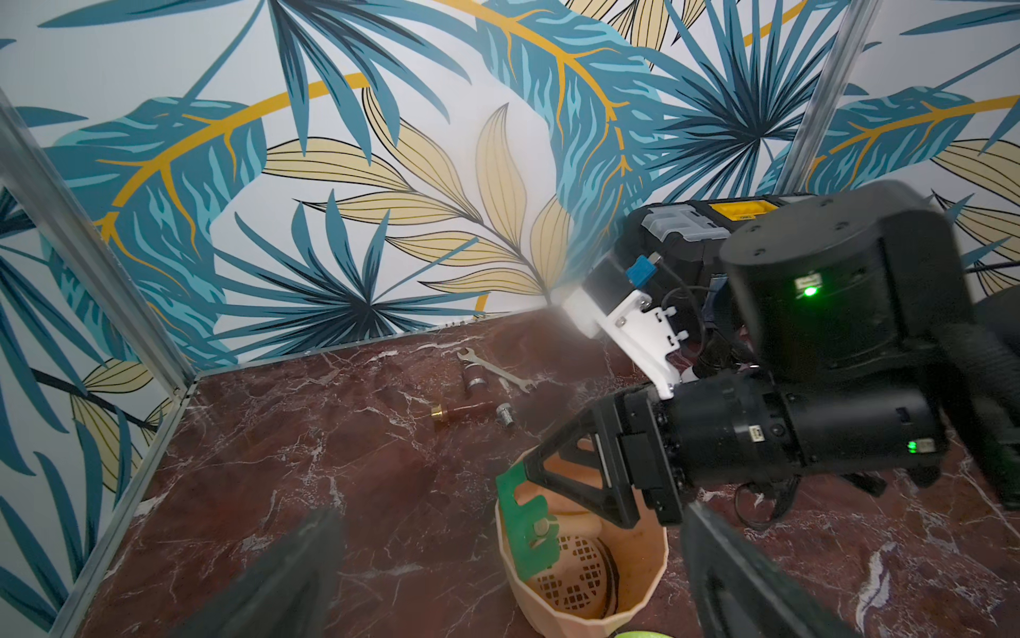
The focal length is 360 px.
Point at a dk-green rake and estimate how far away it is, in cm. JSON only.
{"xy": [521, 517], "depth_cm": 28.8}
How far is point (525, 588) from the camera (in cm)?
25.3
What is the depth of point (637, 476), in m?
0.197
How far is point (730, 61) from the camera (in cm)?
61.7
